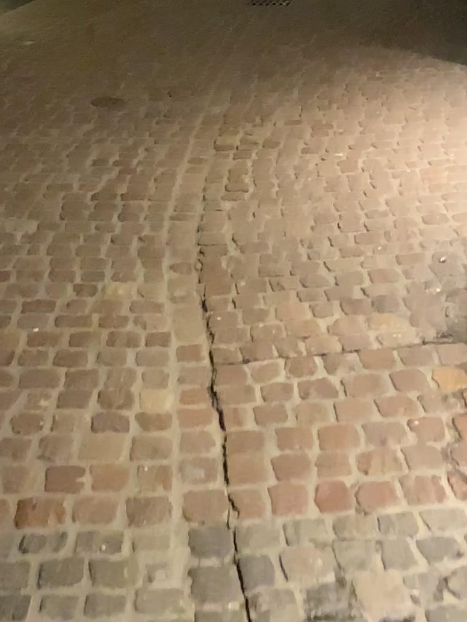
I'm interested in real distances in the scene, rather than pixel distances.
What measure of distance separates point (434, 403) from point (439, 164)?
1695 millimetres

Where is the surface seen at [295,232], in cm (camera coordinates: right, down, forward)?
(22, -28, 339)

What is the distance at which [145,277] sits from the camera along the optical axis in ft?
10.2

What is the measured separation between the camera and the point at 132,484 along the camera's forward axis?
7.15 feet

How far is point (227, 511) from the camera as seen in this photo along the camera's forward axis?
2.10m

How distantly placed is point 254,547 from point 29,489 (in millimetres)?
529

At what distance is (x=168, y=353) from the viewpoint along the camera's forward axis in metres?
2.70

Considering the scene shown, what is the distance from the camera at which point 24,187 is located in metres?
3.82

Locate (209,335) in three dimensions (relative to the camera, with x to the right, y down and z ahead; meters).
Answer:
(-0.07, 0.07, 2.79)

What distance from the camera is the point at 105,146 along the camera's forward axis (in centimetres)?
429

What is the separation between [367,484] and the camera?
84.9 inches

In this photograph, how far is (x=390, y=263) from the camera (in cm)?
310

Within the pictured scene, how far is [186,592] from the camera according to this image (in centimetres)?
189

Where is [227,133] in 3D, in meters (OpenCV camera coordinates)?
(-0.03, -0.84, 4.45)
